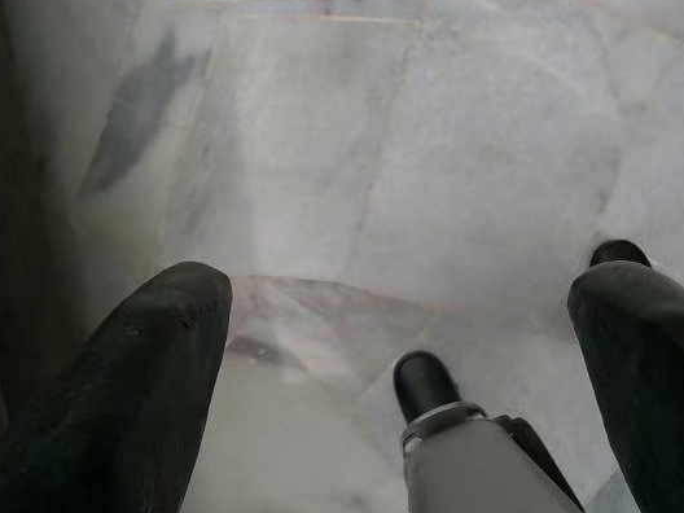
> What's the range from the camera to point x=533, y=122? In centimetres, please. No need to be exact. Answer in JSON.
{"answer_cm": 62}
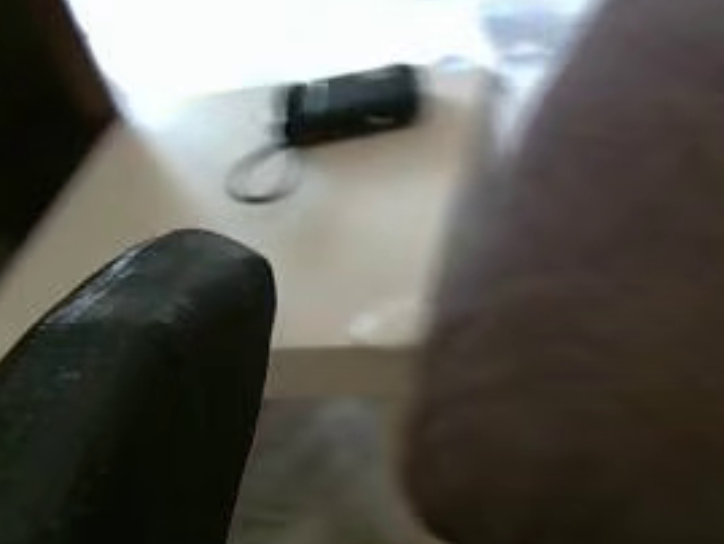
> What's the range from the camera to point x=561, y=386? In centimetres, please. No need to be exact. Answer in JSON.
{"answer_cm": 33}
